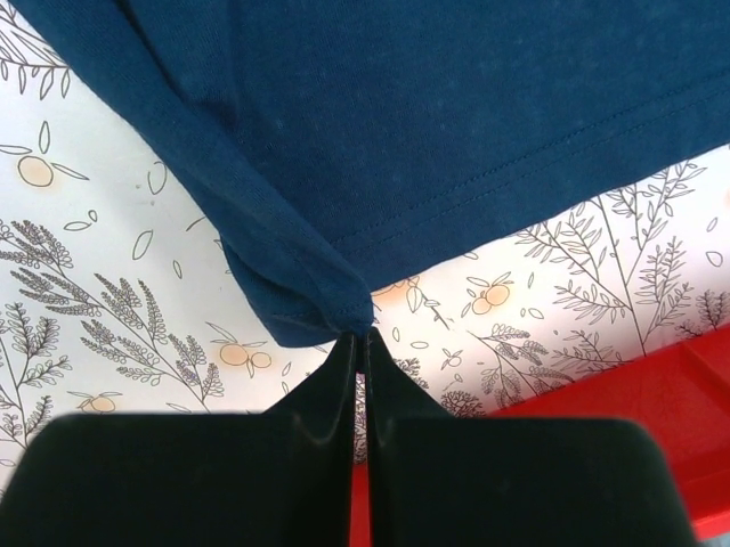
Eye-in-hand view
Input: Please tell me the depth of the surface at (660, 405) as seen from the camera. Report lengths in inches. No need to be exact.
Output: Around 7 inches.
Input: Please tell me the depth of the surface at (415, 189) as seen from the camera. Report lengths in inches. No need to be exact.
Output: Around 6 inches.
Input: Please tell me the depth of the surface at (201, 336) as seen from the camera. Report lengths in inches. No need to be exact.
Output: Around 7 inches.
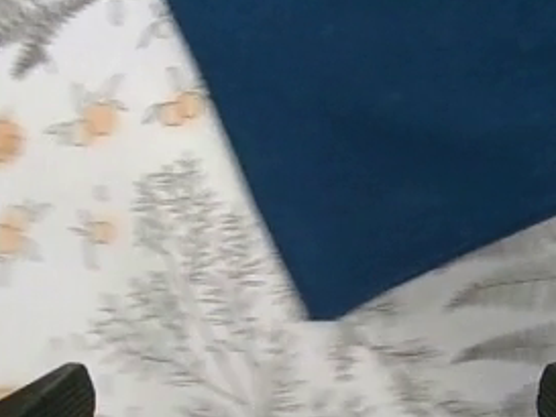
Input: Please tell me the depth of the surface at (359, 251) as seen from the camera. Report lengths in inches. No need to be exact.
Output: Around 11 inches.
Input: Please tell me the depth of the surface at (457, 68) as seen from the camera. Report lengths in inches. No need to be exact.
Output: Around 10 inches.
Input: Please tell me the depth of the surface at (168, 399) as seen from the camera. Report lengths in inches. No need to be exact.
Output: Around 11 inches.
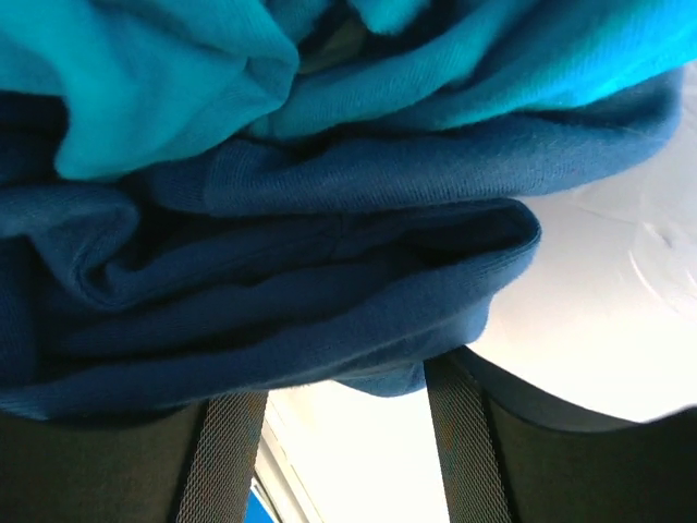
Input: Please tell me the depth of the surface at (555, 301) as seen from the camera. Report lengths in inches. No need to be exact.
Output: Around 7 inches.
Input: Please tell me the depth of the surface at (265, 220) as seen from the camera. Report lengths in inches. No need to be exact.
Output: Around 3 inches.
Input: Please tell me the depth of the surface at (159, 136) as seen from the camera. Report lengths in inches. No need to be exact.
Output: Around 3 inches.
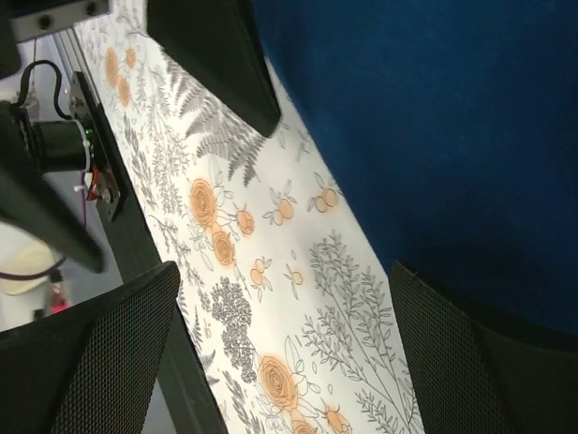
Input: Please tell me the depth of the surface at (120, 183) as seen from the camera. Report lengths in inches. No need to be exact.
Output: Around 17 inches.
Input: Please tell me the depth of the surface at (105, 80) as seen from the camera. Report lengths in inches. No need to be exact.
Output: Around 16 inches.
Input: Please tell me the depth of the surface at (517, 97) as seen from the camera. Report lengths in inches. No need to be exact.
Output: Around 5 inches.
